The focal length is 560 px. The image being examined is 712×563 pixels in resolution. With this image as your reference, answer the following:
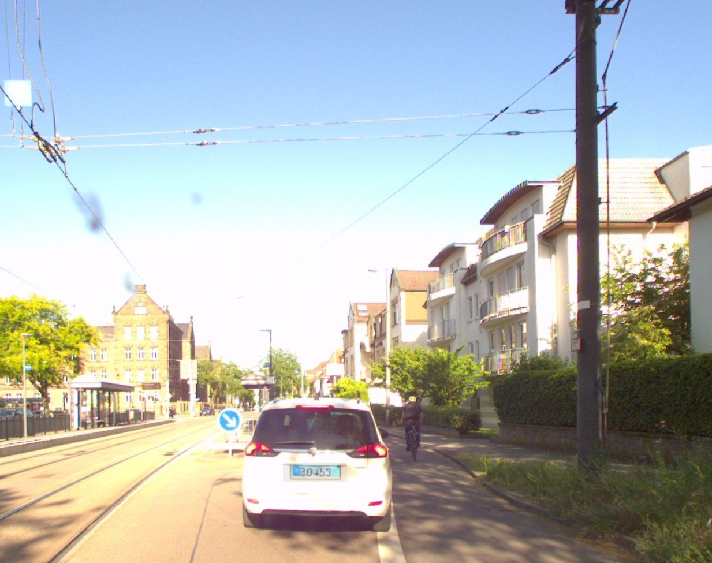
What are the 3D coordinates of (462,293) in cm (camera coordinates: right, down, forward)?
(629, 96, 3609)

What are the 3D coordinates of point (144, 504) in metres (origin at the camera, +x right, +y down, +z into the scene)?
(-3.26, 3.35, 7.83)

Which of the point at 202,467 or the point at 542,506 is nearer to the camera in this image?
the point at 542,506

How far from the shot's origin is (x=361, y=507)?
5925 mm

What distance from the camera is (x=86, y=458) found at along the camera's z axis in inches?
601

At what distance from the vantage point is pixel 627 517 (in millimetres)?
6260

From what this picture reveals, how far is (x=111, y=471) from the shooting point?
12061 mm

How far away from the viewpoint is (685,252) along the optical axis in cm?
2104

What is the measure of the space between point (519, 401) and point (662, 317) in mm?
5621

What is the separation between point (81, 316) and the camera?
54.6 meters

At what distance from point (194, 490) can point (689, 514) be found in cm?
732

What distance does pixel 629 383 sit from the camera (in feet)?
42.4

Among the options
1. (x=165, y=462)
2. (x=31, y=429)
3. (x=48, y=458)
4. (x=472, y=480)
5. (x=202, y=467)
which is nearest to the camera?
(x=472, y=480)

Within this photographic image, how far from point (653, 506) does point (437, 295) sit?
32081mm

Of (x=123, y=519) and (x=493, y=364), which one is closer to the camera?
(x=123, y=519)

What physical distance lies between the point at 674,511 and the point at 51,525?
23.8 ft

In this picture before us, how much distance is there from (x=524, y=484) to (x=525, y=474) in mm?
510

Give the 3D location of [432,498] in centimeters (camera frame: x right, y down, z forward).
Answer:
(126, 352, 901)

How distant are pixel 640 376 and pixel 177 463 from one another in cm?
1105

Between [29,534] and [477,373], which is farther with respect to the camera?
[477,373]

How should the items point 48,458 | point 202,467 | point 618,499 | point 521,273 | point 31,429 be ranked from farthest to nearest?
point 521,273 > point 31,429 > point 48,458 > point 202,467 > point 618,499

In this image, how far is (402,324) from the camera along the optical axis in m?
50.9

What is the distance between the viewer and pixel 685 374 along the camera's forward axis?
1138 centimetres
